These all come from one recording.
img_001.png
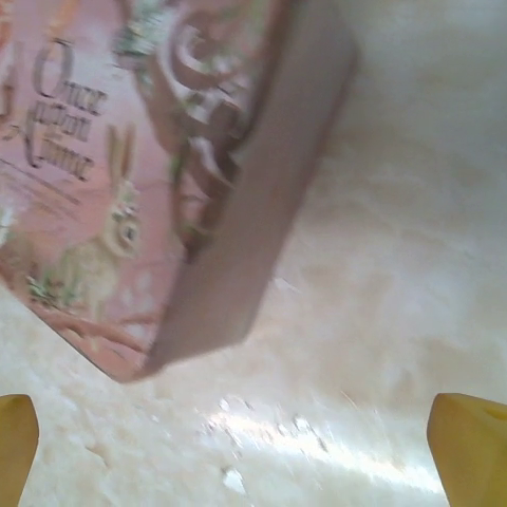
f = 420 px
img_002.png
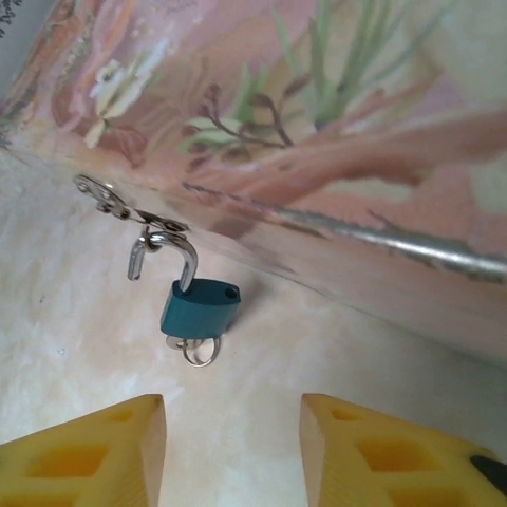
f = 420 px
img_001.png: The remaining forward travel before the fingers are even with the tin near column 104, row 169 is 103 mm.
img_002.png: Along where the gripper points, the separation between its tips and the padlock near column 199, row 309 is 53 mm.
